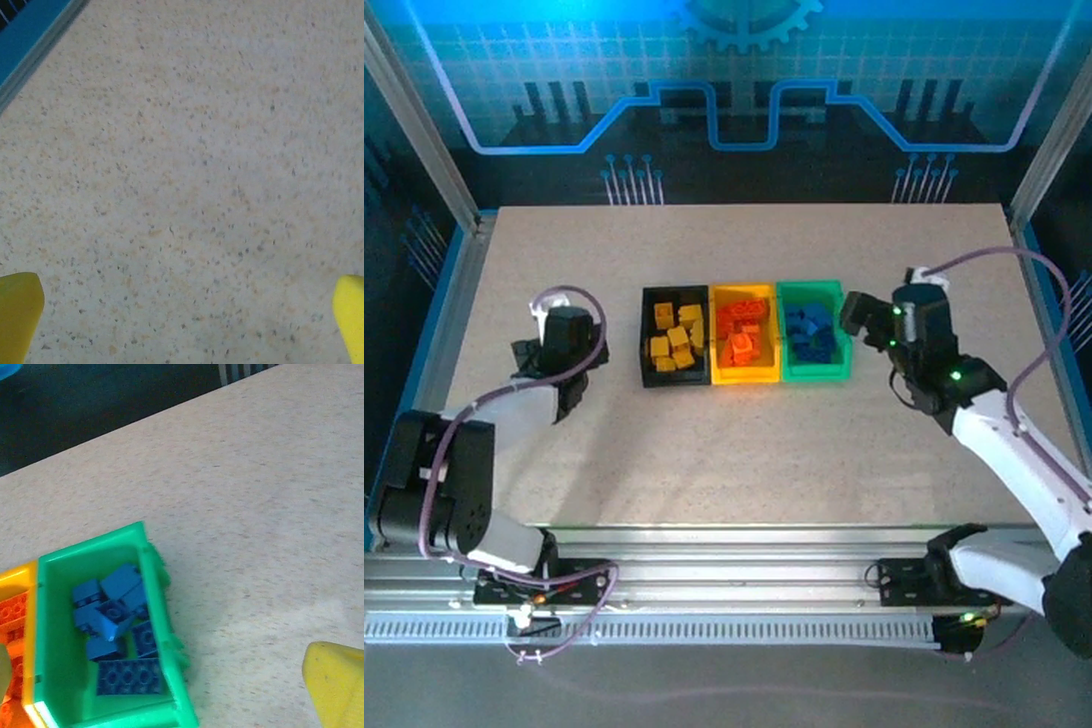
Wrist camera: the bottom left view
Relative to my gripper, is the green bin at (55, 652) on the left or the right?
Left

